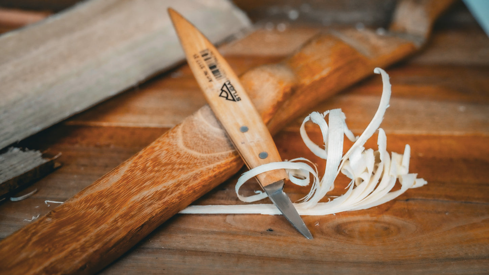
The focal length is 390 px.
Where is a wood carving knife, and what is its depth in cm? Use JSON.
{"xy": [237, 114], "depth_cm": 23.3}
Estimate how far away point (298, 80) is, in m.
0.271
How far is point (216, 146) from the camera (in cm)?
23.3
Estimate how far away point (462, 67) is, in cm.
34.0
